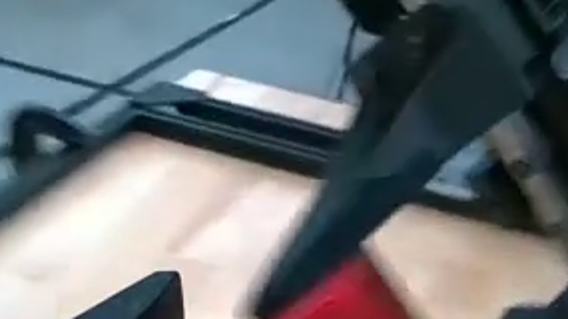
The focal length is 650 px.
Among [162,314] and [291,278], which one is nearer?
[162,314]

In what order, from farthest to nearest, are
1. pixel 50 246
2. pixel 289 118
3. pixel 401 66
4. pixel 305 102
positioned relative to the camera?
pixel 305 102 → pixel 289 118 → pixel 50 246 → pixel 401 66

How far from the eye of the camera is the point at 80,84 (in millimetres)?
2750

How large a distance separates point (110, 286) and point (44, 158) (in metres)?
0.156

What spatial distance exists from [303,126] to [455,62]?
19.43 inches

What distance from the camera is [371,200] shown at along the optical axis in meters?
0.139

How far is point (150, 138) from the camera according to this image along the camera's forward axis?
0.603m

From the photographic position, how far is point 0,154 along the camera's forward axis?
218.3cm

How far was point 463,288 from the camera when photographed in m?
0.458

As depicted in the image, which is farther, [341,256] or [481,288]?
[481,288]

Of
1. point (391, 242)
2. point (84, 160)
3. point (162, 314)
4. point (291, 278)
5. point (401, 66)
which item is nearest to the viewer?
point (162, 314)

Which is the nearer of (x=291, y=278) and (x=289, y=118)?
(x=291, y=278)

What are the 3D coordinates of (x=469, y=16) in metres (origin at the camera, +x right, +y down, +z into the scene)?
(0.039, -0.030, 0.136)

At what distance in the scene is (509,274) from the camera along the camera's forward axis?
47.9 cm

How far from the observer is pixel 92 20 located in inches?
134.94

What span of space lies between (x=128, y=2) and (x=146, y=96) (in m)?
3.327

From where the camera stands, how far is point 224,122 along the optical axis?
2.056 ft

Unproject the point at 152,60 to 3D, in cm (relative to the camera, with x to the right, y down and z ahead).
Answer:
(-60.7, -45.6, 304.3)

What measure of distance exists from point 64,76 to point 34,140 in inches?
92.71

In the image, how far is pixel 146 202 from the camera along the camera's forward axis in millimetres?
511

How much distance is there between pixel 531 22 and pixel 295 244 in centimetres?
7.4

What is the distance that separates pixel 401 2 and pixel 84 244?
0.342m

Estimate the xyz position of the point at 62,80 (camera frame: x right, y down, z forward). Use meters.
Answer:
(-0.928, -0.330, 2.772)
